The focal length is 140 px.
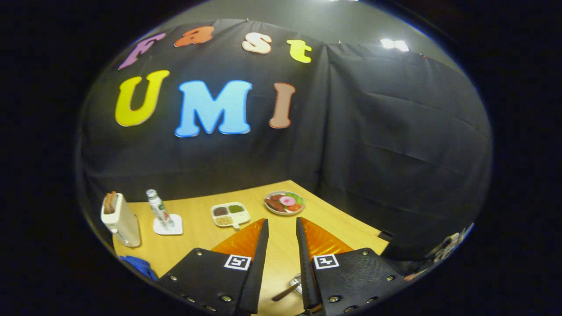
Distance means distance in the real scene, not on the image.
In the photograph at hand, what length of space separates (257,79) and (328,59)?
2.207 feet

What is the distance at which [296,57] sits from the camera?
0.634 m

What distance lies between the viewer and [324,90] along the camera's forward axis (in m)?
0.848

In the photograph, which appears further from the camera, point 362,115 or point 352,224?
point 362,115

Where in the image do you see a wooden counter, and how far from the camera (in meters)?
(272, 259), 0.328 meters

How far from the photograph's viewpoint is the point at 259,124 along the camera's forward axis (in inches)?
27.19

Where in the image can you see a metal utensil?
(291, 289)

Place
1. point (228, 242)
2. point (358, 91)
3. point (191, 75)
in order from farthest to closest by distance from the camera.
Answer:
point (358, 91) → point (191, 75) → point (228, 242)

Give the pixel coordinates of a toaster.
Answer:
(120,217)

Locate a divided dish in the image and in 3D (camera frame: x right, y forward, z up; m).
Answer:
[230, 214], at (-0.221, 0.505, -0.254)

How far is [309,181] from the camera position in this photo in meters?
1.113

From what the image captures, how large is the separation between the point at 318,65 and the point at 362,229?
1.144m

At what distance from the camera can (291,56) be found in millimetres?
617

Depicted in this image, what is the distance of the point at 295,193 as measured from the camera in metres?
0.793

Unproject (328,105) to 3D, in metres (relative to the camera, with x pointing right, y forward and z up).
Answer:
(0.310, 0.908, 0.440)

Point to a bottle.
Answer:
(159, 211)

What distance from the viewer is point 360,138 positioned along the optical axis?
0.800 m

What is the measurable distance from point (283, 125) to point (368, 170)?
62.5 centimetres

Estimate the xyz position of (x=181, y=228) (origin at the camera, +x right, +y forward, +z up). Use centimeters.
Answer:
(-38.3, 34.8, -29.2)

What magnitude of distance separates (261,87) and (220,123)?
28.3cm

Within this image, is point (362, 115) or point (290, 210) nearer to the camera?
point (290, 210)

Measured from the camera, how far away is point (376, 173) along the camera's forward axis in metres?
0.760
